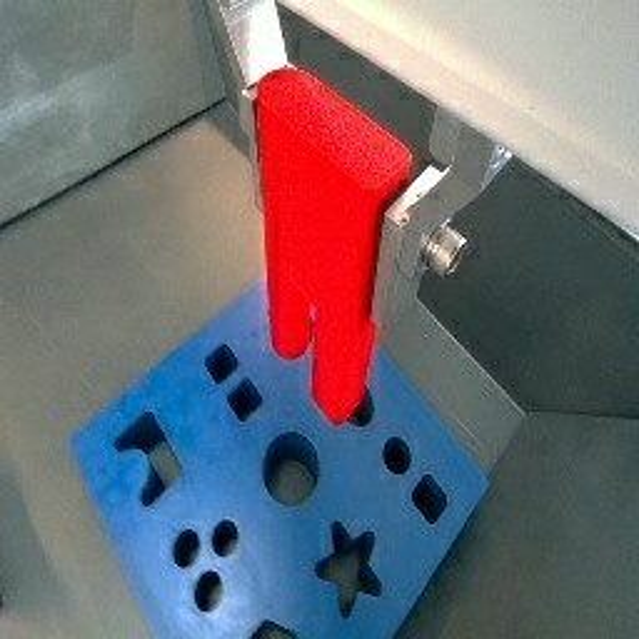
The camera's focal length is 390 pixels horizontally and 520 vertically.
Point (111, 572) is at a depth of 299 millimeters.
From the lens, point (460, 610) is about 275 millimeters away.
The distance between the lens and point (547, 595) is 252 millimeters.
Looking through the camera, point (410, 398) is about 323 millimeters away.
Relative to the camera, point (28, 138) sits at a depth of 438 millimeters.
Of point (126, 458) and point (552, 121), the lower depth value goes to point (552, 121).
